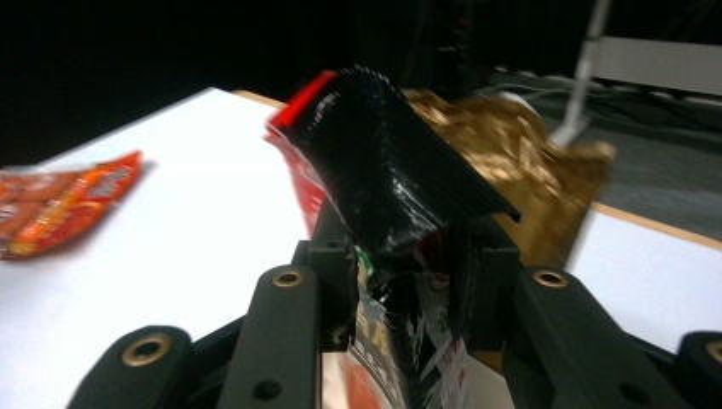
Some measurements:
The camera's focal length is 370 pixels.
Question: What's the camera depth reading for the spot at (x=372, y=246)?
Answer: About 2.9 inches from the camera.

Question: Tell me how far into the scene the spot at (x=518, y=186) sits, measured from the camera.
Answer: That's 5.3 inches.

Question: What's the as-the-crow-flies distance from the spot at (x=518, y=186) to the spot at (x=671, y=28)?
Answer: Approximately 69.0 inches.

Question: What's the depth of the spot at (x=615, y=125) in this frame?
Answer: That's 63.3 inches.

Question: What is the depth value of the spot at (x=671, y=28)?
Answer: Maybe 53.0 inches.

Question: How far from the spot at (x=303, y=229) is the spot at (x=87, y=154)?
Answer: It comes to 17.1 inches.

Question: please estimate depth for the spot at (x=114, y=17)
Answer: The spot at (x=114, y=17) sits about 42.7 inches away.

